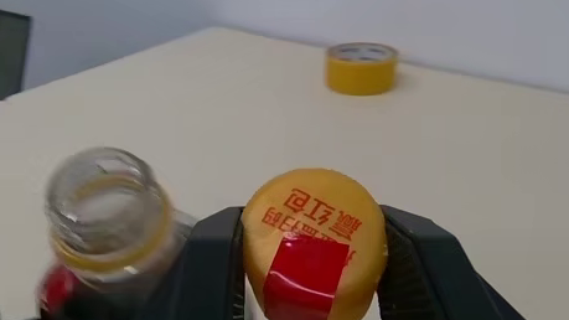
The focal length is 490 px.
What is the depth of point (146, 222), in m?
0.116
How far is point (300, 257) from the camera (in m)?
0.082
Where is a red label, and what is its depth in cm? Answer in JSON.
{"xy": [308, 264], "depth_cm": 8.1}
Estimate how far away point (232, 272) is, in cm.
7.2
